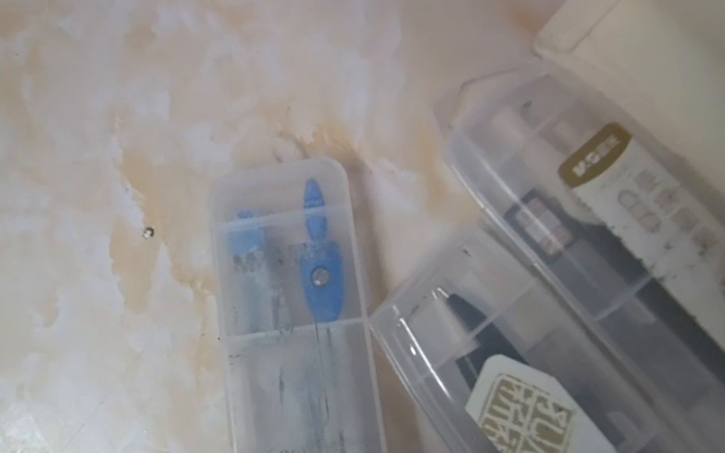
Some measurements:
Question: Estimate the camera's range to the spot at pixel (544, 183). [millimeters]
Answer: 161

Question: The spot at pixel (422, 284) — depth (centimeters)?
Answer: 16.1

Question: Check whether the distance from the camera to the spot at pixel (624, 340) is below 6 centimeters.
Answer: no

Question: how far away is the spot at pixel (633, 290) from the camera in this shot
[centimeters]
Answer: 15.4

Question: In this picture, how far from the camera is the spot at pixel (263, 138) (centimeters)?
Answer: 18.0

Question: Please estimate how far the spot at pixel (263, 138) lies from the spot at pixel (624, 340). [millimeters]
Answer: 118

